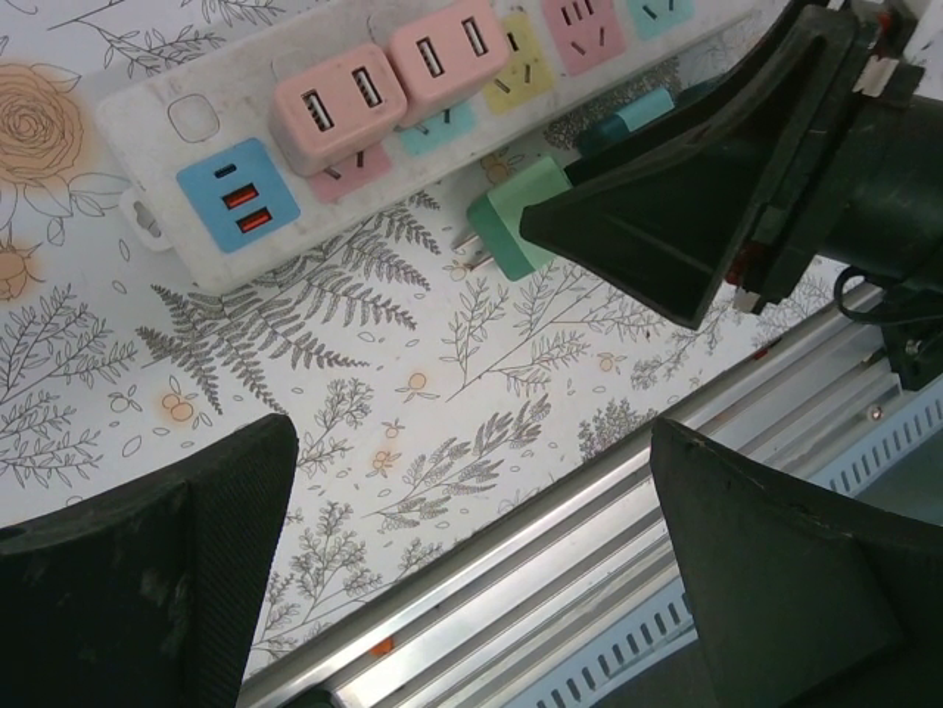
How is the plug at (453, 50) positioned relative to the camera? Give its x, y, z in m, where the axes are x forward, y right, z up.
(0.194, -0.004, 0.103)
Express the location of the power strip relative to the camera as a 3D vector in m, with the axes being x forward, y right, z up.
(0.208, -0.108, 0.083)
